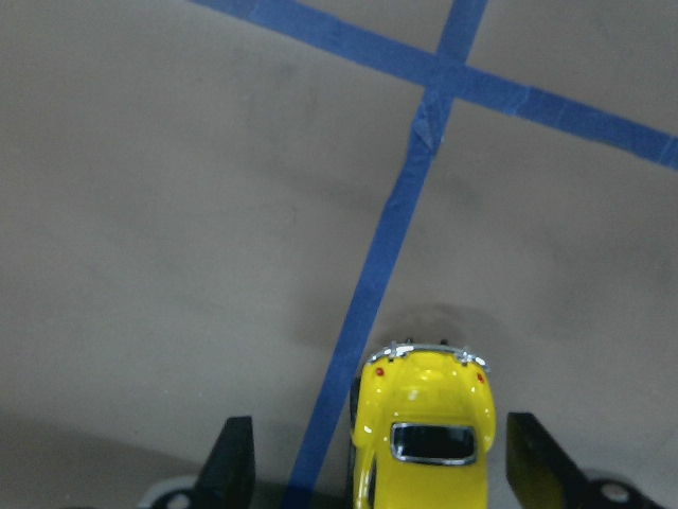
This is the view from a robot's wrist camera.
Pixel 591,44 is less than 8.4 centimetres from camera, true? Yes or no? No
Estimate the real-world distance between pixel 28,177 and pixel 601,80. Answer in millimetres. Around 189 millimetres.
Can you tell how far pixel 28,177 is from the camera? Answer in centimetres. Somewhere near 16.2 centimetres.
